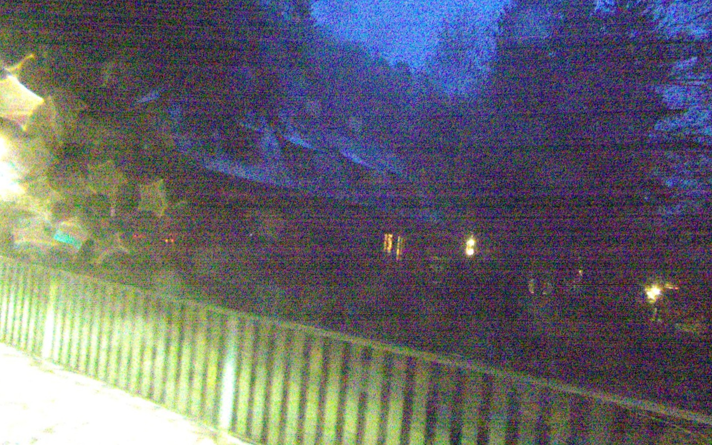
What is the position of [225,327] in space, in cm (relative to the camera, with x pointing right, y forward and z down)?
(-311, 1249, 244)

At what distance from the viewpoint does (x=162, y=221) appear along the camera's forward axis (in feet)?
65.0

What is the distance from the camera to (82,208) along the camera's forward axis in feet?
42.8

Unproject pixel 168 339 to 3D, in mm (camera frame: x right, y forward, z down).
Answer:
(-4442, 12373, 2697)

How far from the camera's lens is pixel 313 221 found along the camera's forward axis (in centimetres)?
1134

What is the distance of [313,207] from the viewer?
12536 millimetres

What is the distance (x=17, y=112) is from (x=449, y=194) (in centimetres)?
1568

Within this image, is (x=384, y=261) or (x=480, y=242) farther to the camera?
(x=480, y=242)

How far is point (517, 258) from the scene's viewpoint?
24.7 metres

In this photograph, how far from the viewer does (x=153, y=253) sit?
12542 mm

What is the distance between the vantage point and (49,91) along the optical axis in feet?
42.7

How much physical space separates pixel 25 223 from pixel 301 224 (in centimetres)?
551

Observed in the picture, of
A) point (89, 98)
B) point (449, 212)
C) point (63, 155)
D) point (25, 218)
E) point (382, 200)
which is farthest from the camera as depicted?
point (449, 212)

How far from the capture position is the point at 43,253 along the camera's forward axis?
9.75 metres

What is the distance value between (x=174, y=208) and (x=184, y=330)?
6.77 metres

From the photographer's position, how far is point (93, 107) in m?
11.9

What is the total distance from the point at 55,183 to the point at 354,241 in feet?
25.3

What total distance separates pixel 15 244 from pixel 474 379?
768 inches

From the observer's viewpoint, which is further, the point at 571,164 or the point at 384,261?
the point at 384,261

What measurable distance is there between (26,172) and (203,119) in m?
5.83

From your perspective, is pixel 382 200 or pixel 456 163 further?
pixel 456 163

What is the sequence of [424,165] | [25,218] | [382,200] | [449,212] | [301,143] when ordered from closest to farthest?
1. [25,218]
2. [382,200]
3. [424,165]
4. [449,212]
5. [301,143]

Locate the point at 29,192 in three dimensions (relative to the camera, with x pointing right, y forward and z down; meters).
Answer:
(-6.43, 10.47, -0.55)
